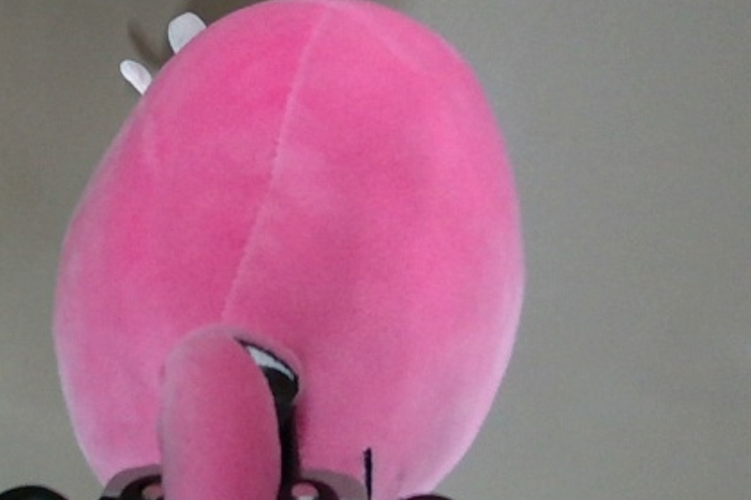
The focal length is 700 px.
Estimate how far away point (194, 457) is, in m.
0.113
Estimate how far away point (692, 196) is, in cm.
49.9
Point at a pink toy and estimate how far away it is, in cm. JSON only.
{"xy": [303, 194], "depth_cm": 17.2}
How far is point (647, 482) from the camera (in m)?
0.640
